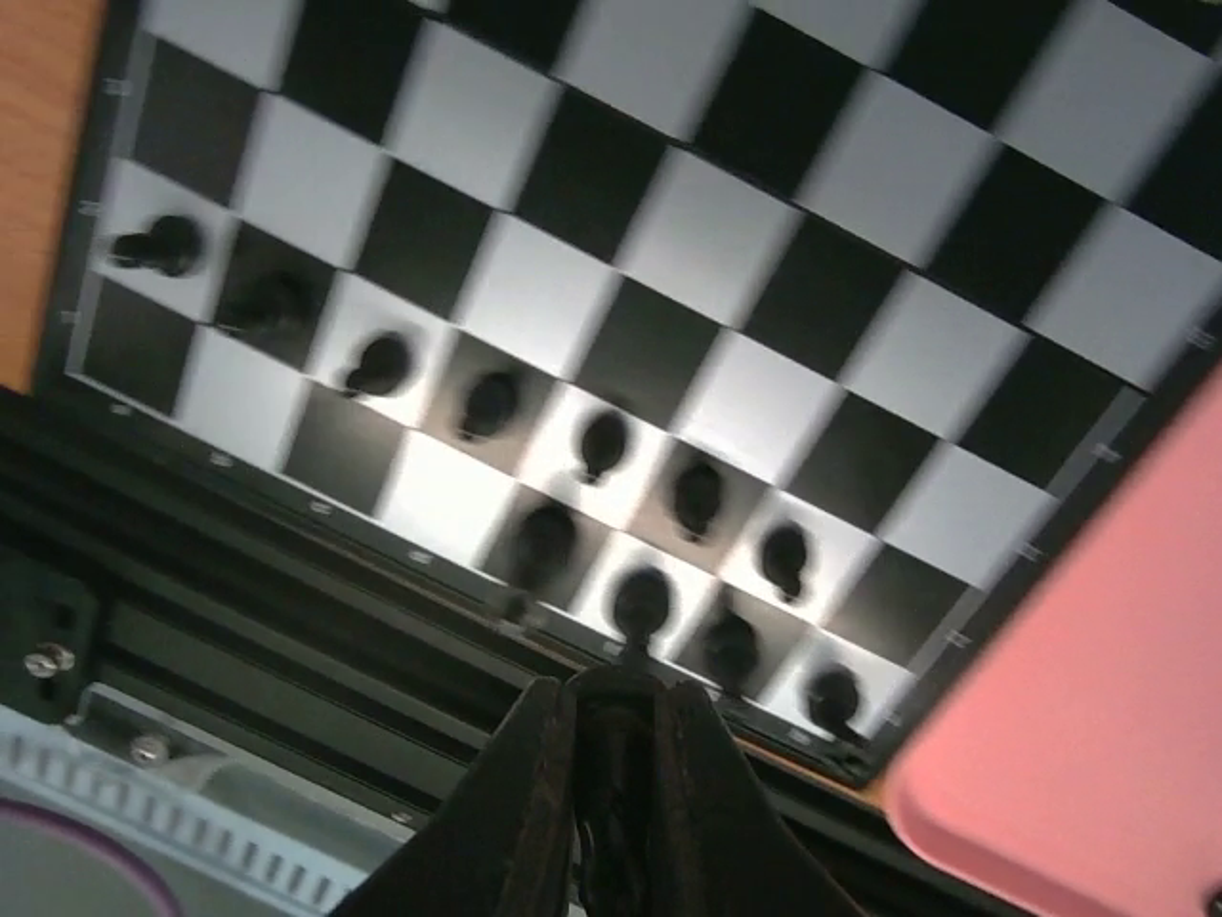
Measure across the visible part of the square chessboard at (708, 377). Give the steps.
Actual size ≈ 29.3 cm
Endpoints: (71, 377), (1179, 377)
Size in the image = 1179 − 71 = 1108 px
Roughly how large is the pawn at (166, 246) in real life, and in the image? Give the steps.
Actual size ≈ 2.2 cm
Endpoints: (111, 246), (203, 246)
Size in the image = 203 − 111 = 92 px
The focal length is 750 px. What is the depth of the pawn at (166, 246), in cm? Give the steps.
Distance from the camera = focal length × actual size ÷ size in the image = 750 × 2.2 ÷ 92 = 17.9 cm
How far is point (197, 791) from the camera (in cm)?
28.3
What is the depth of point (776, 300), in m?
0.183
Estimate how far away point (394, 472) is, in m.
0.210
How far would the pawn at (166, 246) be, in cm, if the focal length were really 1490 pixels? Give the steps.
Distance from the camera = focal length × actual size ÷ size in the image = 1490 × 2.2 ÷ 92 = 35.6 cm
